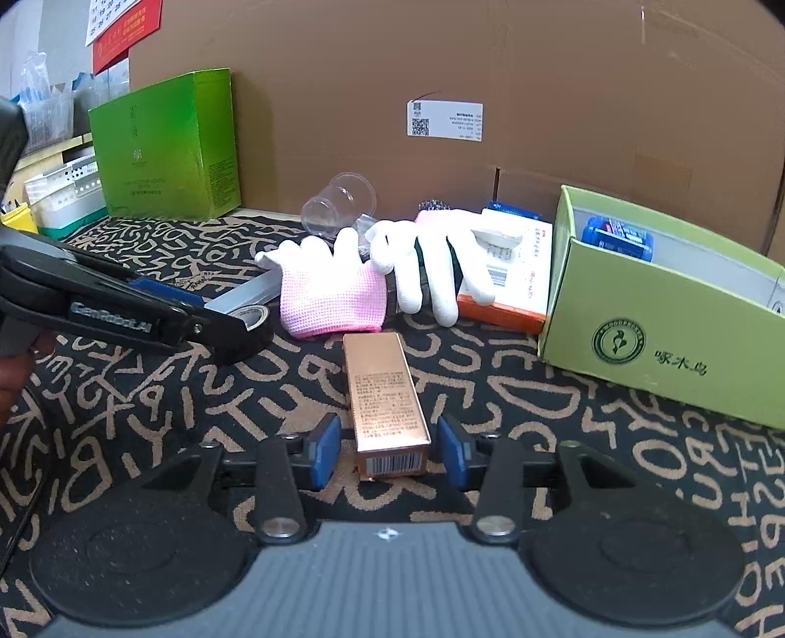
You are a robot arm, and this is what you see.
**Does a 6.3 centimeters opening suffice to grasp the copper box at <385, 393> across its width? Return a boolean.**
True

